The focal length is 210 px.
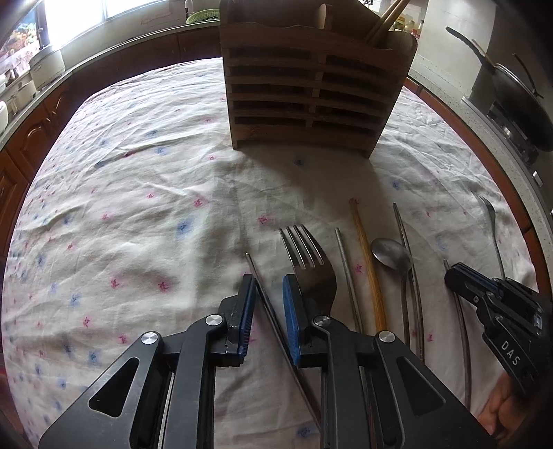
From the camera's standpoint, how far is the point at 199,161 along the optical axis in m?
0.177

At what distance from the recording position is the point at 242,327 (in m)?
0.077

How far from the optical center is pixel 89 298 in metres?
0.110

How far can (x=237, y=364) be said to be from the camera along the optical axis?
0.066 m

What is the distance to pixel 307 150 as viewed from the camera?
19.2 centimetres

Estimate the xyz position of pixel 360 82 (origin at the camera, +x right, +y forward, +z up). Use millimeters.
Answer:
(75, 129, 115)

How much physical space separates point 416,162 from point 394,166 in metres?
0.046

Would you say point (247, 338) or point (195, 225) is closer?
point (247, 338)

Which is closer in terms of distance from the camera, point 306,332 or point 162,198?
point 306,332

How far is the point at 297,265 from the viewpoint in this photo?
129 millimetres

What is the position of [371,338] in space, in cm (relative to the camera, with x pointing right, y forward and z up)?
(4.2, 7.0, -4.5)

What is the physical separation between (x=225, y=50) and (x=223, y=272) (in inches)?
6.05

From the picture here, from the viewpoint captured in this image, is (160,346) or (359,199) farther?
(359,199)

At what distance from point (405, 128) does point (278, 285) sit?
29.3 centimetres

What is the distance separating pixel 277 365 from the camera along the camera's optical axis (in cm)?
10.3

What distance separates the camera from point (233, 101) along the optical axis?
15.0 centimetres

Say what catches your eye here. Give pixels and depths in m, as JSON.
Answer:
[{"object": "fork", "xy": [308, 263], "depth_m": 0.129}, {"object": "spoon", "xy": [391, 256], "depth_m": 0.135}, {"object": "slatted wooden holder", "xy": [311, 100], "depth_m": 0.148}, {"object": "wooden chopstick", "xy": [366, 256], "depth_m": 0.138}]

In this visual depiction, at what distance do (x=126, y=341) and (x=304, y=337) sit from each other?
11.2cm
